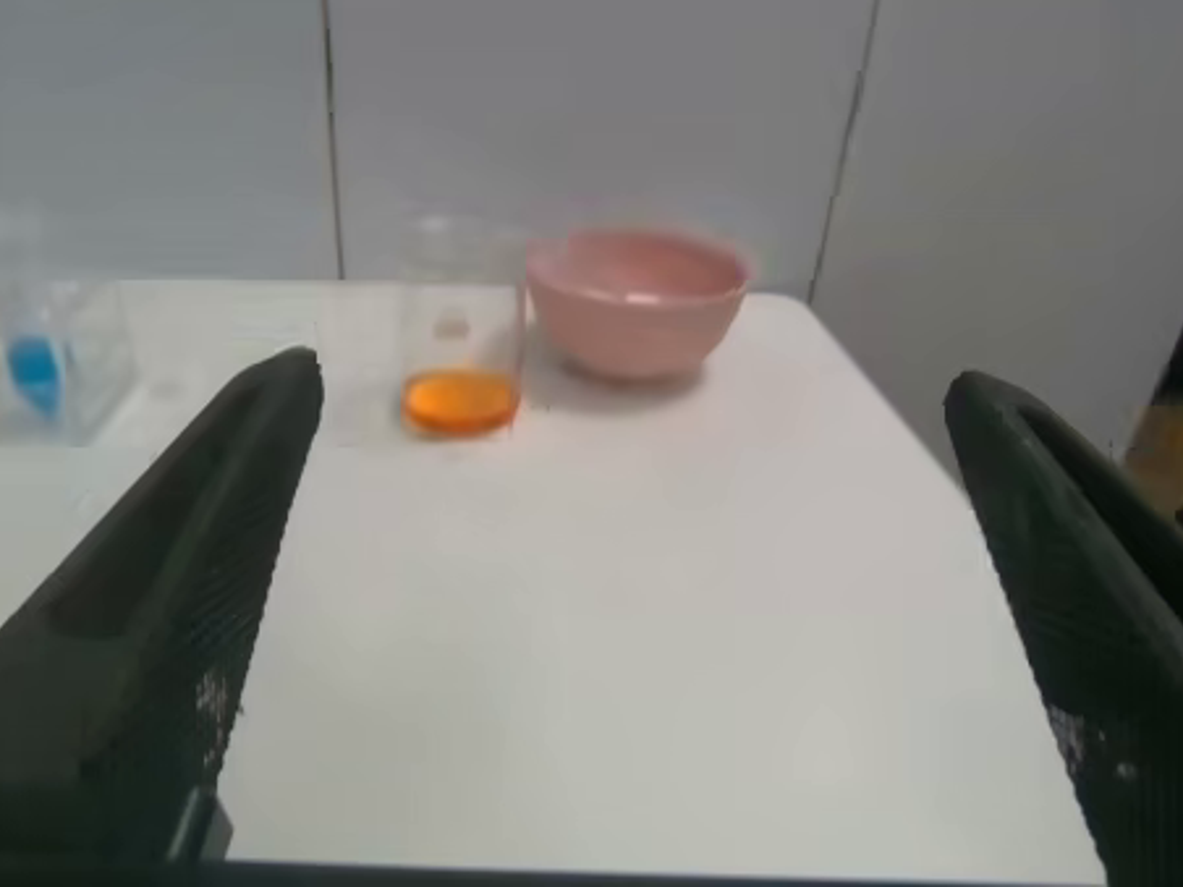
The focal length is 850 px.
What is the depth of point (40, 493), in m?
0.42
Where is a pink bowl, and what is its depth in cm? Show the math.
Pixel: (634, 323)
Opposite edges: (535, 304), (739, 304)
Apparent size = 739 - 535 = 204 px
Real size: about 12.5 cm
Distance = focal length * real size / apparent size = 850 * 12.5 / 204 = 52.1 cm
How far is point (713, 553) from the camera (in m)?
0.41
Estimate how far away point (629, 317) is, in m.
0.50
